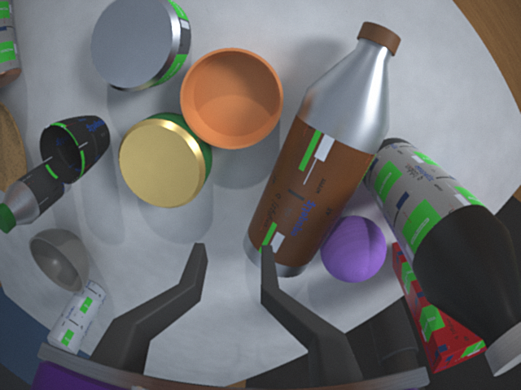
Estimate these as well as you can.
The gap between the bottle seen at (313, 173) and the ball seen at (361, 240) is 0.4 centimetres.
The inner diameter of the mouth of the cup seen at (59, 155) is 5.7 centimetres.
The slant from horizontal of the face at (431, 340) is 89°.
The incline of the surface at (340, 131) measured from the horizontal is 15°.
